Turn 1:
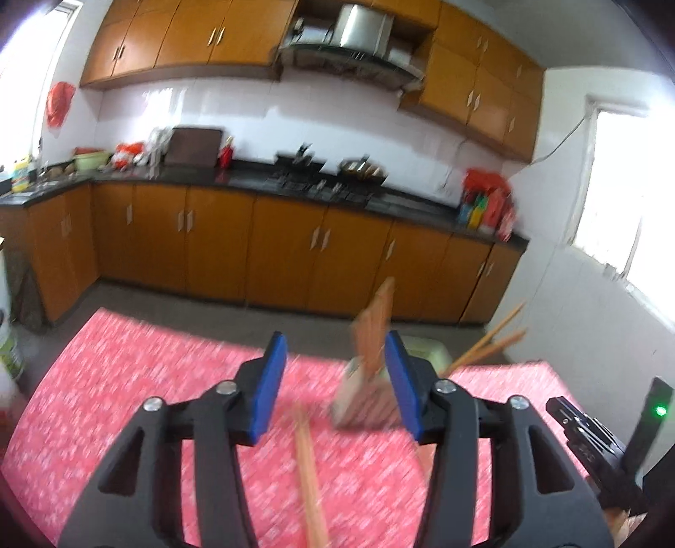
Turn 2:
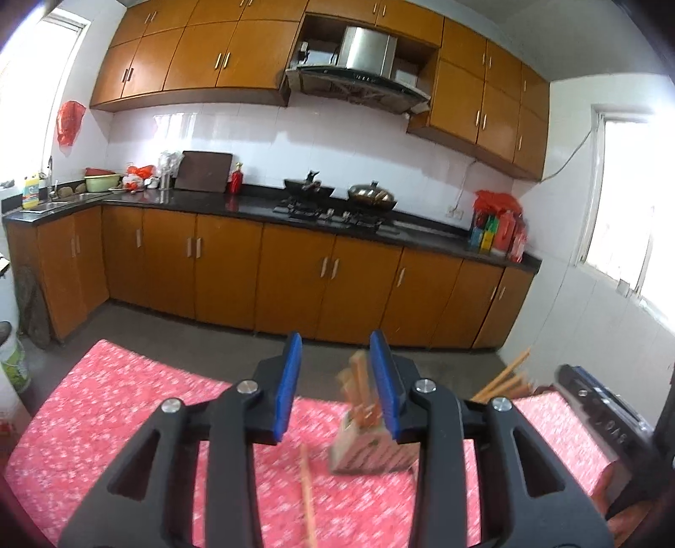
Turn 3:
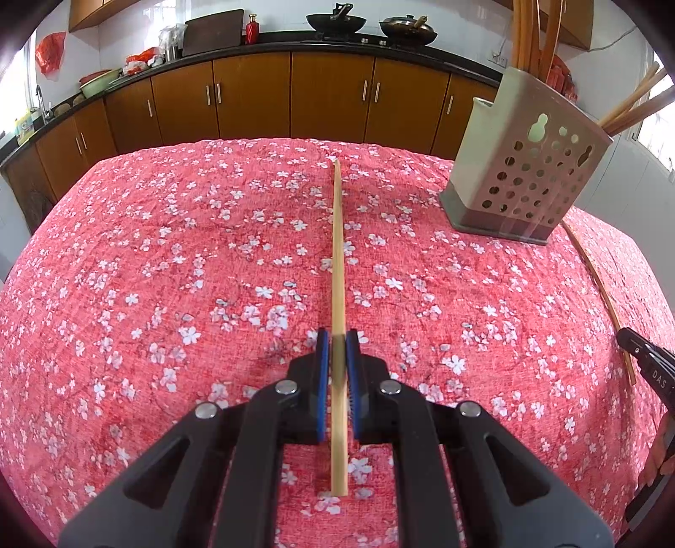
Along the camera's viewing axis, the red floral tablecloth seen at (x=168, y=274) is 14.6 centimeters out.
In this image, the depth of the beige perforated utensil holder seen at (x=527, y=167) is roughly 14.6 centimeters.
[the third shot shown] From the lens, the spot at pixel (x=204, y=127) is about 107.6 centimeters away.
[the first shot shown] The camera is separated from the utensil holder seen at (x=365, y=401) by 30.7 centimeters.
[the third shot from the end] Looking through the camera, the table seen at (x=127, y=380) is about 28.8 centimeters away.
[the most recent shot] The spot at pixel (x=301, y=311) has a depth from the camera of 14.0 centimeters.
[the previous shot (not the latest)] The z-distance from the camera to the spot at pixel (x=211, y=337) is 142.8 centimeters.
